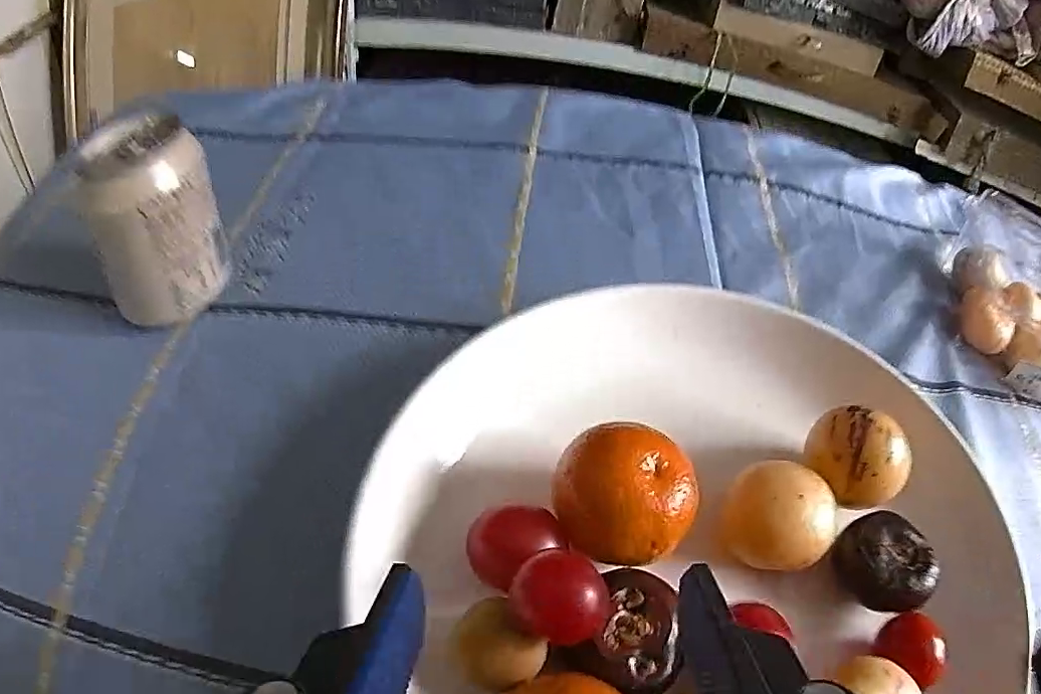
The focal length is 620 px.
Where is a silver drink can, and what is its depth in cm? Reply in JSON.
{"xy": [150, 210], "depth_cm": 20.4}
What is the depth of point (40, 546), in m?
0.18
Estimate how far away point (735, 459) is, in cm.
24.8
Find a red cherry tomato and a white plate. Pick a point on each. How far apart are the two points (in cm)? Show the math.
Red cherry tomato: pixel (507, 533), depth ≈ 18.5 cm
White plate: pixel (731, 374), depth ≈ 26.4 cm
Difference in the image plane ≈ 10.7 cm
Depth difference = 26.4 − 18.5 = 7.9 cm
Straight-line distance = √(difference in the image plane² + depth difference²) = √(10.7² + 7.9²) = 13.3 cm
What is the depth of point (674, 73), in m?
1.03
